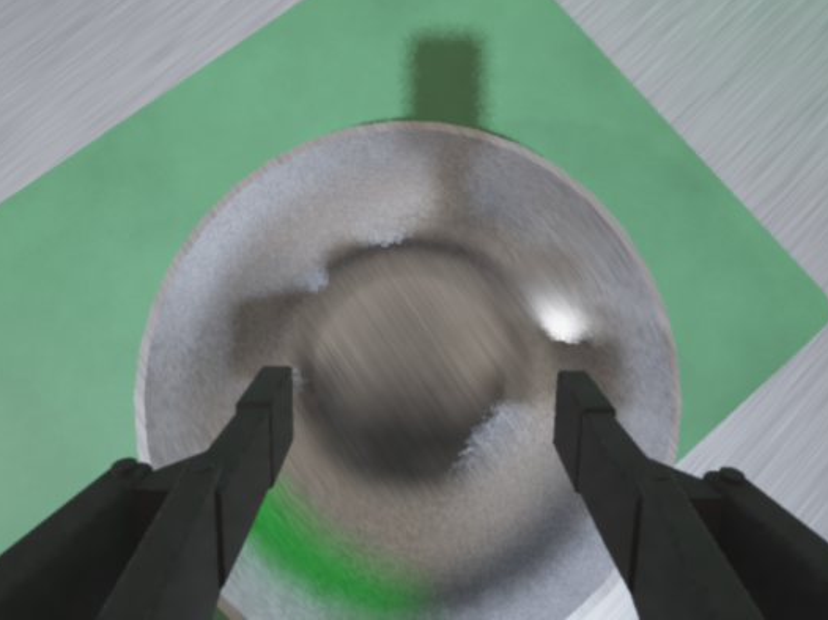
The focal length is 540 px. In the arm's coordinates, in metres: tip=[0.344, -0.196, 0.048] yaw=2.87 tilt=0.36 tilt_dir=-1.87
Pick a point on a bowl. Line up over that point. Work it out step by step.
Bowl: pixel (410, 372)
Where the gripper would land: (420, 393)
Error right in the picture ≈ -0.004 m
Error up in the picture ≈ 0.008 m
Picture right, in the arm's axes = (cos(yaw), sin(yaw)) = (cos(2.87), sin(2.87)) = (-0.963, 0.268)
Picture up, in the arm's axes = (-sin(yaw), cos(yaw)) = (-0.268, -0.963)
Move = error right * picture right + error up * picture up = -0.004 * (-0.963, 0.268) + 0.008 * (-0.268, -0.963) = (0.002, -0.009) m
Target = tip + move = (0.344, -0.196) + (0.002, -0.009) = (0.346, -0.205) m
Distance to move = sqrt(0.002^2 + (-0.009)^2) = 0.009 m
Lined up before moving (within 0.02 m)? 0.009 < 0.02, so yes
